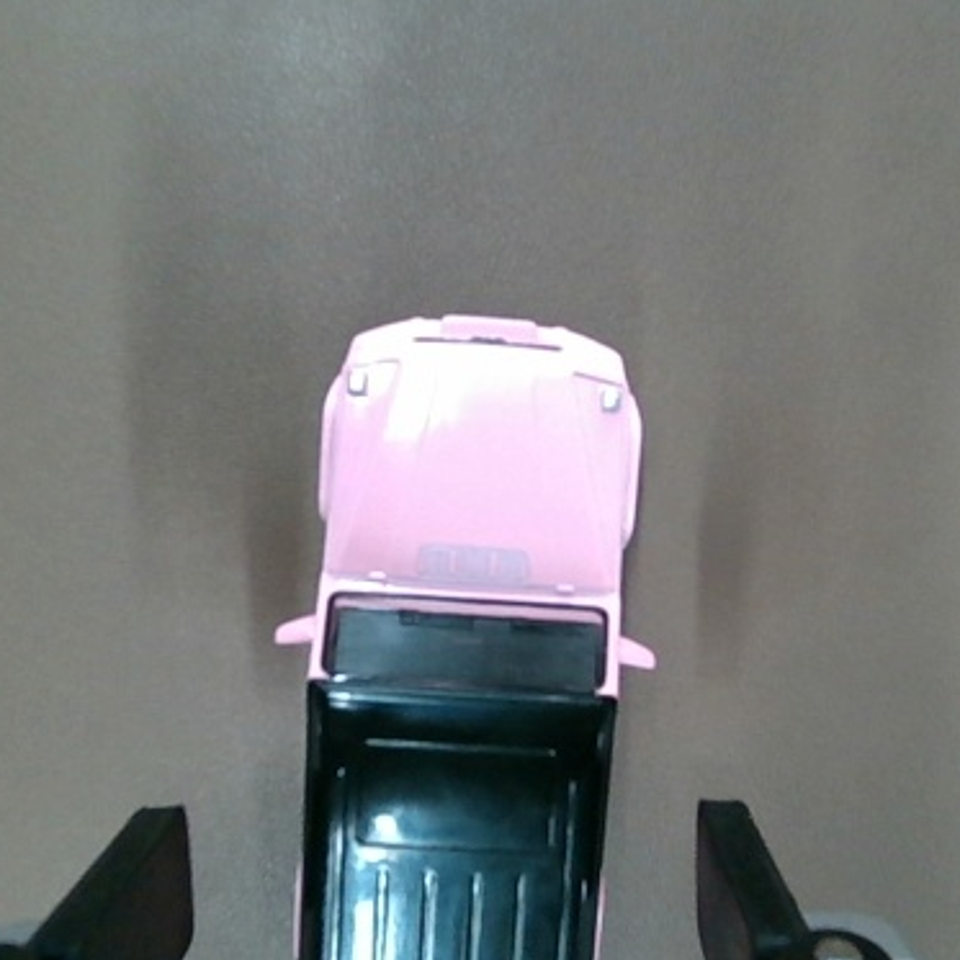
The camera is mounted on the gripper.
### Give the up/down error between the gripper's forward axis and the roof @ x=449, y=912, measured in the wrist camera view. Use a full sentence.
The gripper's vertical error to the roof @ x=449, y=912, expressed in its own frame, is 1 mm down.

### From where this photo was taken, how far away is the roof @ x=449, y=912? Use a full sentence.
The roof @ x=449, y=912 has a depth from the camera of 143 mm.

